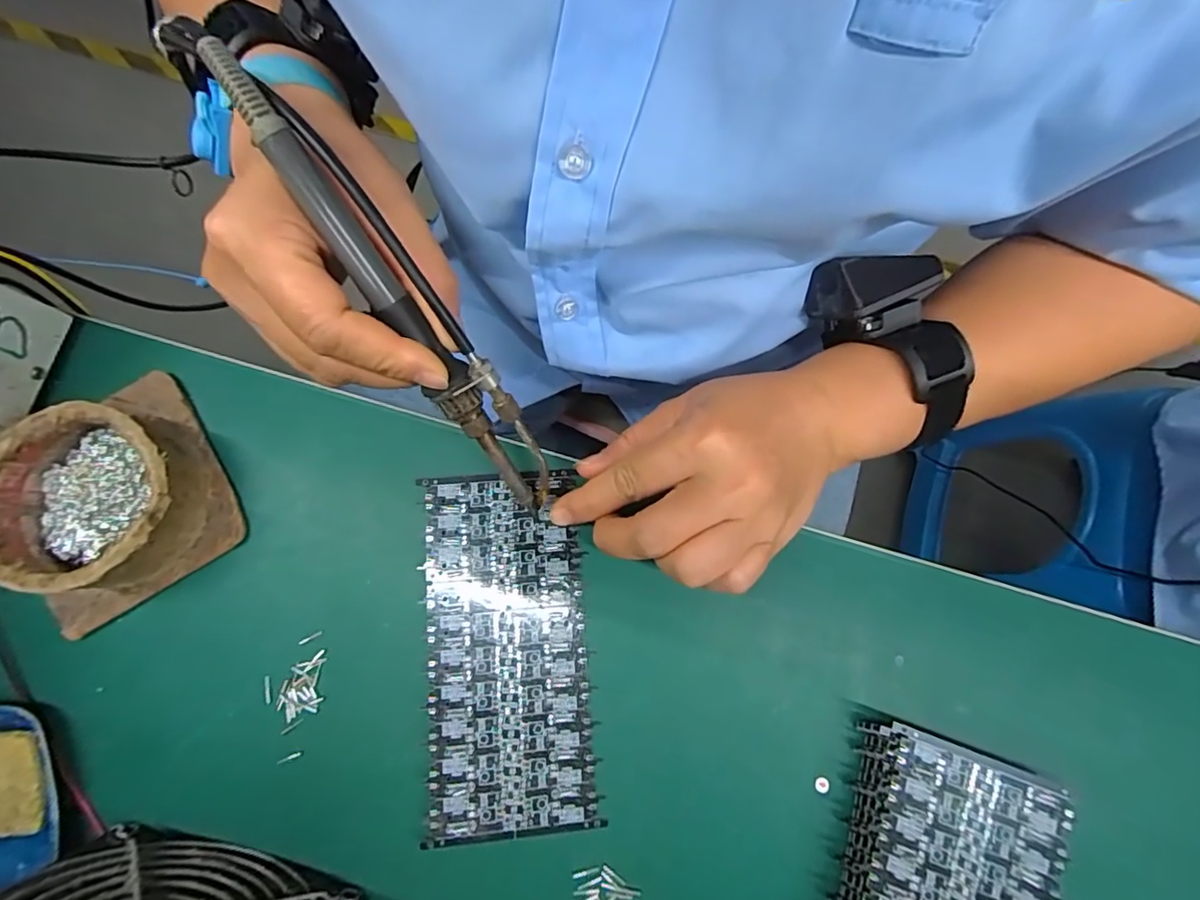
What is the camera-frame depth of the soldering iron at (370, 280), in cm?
21.7
